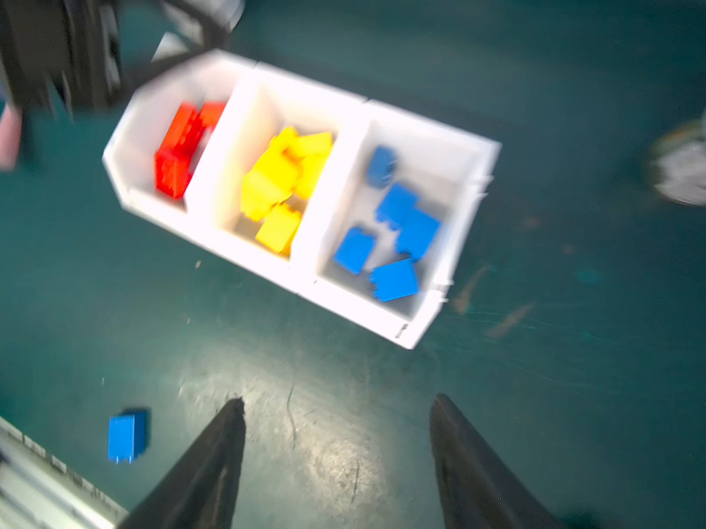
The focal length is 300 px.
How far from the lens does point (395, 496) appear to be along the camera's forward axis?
0.303 m

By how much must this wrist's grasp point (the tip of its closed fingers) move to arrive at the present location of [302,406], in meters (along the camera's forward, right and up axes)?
(0.222, -0.045, -0.095)

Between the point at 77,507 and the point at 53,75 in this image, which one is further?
the point at 77,507

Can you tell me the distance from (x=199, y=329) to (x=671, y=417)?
0.464 meters

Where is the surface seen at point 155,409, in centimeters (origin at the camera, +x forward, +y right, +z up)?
(33.1, -22.6, -15.4)

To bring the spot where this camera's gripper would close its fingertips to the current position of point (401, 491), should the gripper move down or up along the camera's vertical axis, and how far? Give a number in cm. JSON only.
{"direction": "down", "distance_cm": 15.9}

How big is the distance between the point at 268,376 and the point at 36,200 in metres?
0.406

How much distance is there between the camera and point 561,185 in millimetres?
322

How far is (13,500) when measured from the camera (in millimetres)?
333

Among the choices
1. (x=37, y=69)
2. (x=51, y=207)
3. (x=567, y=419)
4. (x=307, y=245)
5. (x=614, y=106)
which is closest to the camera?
(x=37, y=69)

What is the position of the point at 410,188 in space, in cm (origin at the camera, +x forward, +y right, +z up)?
(33.3, 6.2, 8.0)

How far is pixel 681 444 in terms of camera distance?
0.954 ft

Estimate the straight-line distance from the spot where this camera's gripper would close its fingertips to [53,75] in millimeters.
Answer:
163

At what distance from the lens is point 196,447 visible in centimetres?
7.2

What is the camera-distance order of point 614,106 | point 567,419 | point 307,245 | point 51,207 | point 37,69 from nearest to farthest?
point 37,69 < point 307,245 < point 567,419 < point 614,106 < point 51,207

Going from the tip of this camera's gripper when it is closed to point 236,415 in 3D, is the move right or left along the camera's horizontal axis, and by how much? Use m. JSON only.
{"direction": "left", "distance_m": 0.026}

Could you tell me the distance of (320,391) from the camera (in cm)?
31.9

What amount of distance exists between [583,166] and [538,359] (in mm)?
191

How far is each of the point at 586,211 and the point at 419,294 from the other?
0.610 ft

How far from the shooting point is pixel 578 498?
0.958 feet

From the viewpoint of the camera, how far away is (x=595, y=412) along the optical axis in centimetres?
29.8

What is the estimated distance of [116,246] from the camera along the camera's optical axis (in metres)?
0.358

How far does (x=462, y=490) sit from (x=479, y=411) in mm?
254

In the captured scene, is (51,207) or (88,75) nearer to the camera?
(88,75)

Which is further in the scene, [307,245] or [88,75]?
[307,245]

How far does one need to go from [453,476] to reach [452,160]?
259 mm

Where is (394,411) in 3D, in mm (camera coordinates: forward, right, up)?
(312, 40, -137)
